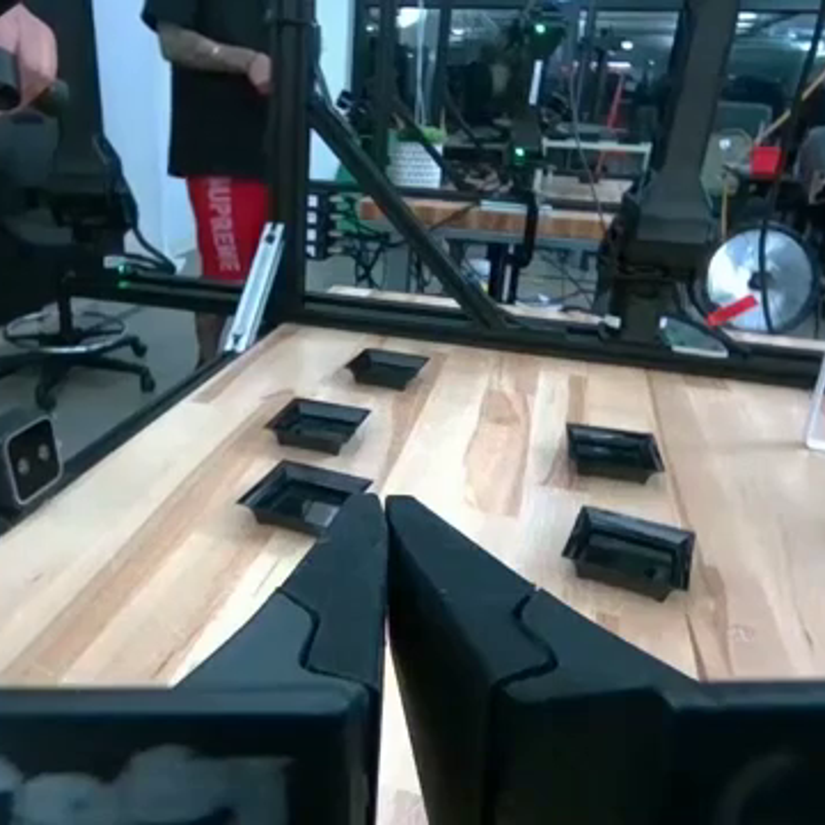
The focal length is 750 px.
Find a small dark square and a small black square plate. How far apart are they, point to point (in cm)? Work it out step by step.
Small dark square: pixel (381, 367), depth ≈ 67.6 cm
Small black square plate: pixel (299, 496), depth ≈ 44.9 cm
Offset in the image plane ≈ 11.2 cm
Depth offset = 67.6 - 44.9 = 22.7 cm
Straight-line distance = sqrt(offset in the image plane^2 + depth offset^2) = sqrt(11.2^2 + 22.7^2) = 25.3 cm
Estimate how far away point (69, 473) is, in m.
0.482
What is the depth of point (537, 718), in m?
0.052
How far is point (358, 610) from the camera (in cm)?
7.0
